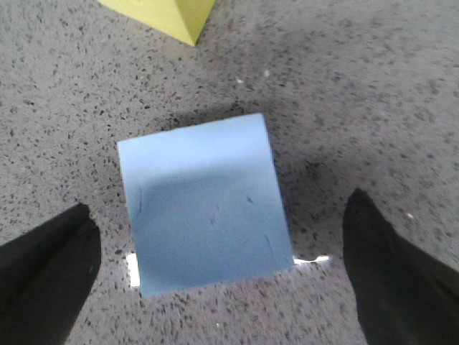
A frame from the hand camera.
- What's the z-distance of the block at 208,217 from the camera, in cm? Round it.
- 13 cm
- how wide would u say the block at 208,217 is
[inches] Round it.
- 2 in
